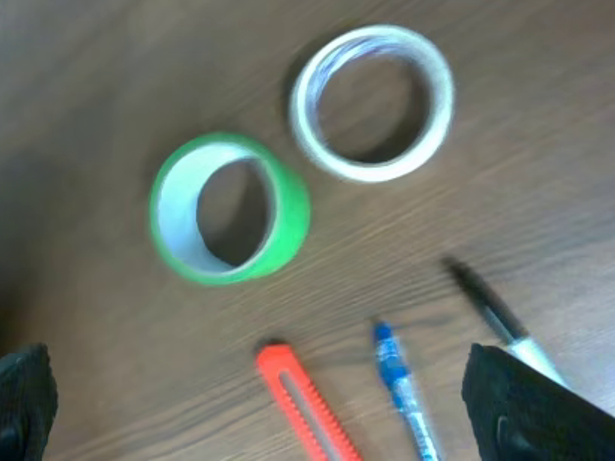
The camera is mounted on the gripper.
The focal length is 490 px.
| the green tape roll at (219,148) along-axis offset from fingertips | 211 mm. |
| end-effector offset to the blue pen | Right 75 mm, then down 143 mm, then forward 145 mm. |
| the green tape roll sideways distance from gripper | Left 29 mm. |
